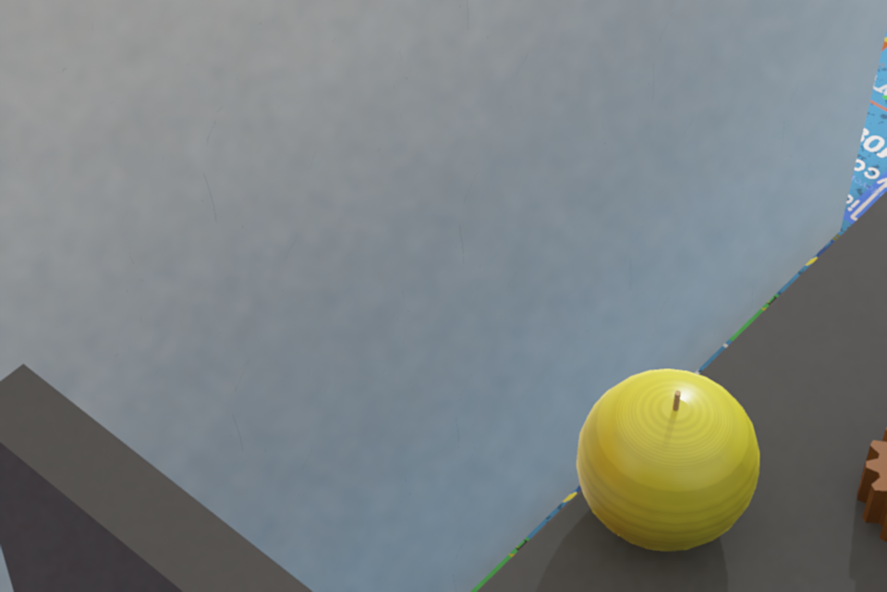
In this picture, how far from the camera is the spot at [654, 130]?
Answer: 1599mm
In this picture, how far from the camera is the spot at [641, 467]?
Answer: 784mm
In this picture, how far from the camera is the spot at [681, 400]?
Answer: 794mm
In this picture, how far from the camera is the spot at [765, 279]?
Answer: 2003mm
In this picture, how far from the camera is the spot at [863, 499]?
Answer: 845mm
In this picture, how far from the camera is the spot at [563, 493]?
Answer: 1872mm
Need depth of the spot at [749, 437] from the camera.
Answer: 801mm
